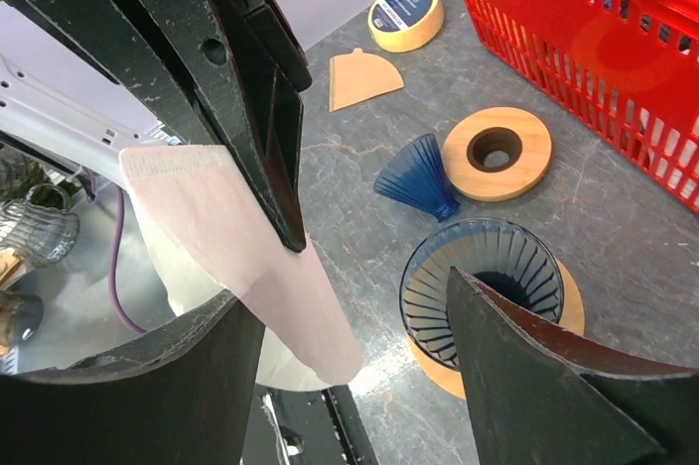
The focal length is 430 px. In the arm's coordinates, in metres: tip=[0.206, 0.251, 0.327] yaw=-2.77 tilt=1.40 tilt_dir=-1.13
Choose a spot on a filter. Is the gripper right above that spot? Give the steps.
Filter: pixel (486, 246)
Going straight down, the gripper lands at: (434, 350)
Gap right in the image ≈ 0.037 m
Gap up in the image ≈ 0.068 m
Image right, in the arm's axes = (cos(yaw), sin(yaw)) = (cos(-2.77), sin(-2.77)) = (-0.932, -0.363)
Image up, in the arm's axes = (-sin(yaw), cos(yaw)) = (0.363, -0.932)
Move = gap right × image right + gap up × image up = 0.037 × (-0.932, -0.363) + 0.068 × (0.363, -0.932) = (-0.010, -0.077) m
Goal = tip + move = (0.206, 0.251) + (-0.010, -0.077) = (0.196, 0.174) m
Length of the move = √((-0.010)² + (-0.077)²) = 0.078 m
Lined up (within 0.02 m)? 0.078 ≥ 0.02, so no
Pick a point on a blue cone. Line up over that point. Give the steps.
Blue cone: pixel (412, 182)
Going straight down, the gripper lands at: (434, 350)
Gap right in the image ≈ -0.035 m
Gap up in the image ≈ 0.209 m
Image right, in the arm's axes = (cos(yaw), sin(yaw)) = (cos(-2.77), sin(-2.77)) = (-0.932, -0.363)
Image up, in the arm's axes = (-sin(yaw), cos(yaw)) = (0.363, -0.932)
Move = gap right × image right + gap up × image up = -0.035 × (-0.932, -0.363) + 0.209 × (0.363, -0.932) = (0.108, -0.182) m
Goal = tip + move = (0.206, 0.251) + (0.108, -0.182) = (0.314, 0.069) m
Length of the move = √(0.108² + (-0.182)²) = 0.212 m
Lined up to begin with (within 0.02 m)? 0.212 ≥ 0.02, so no
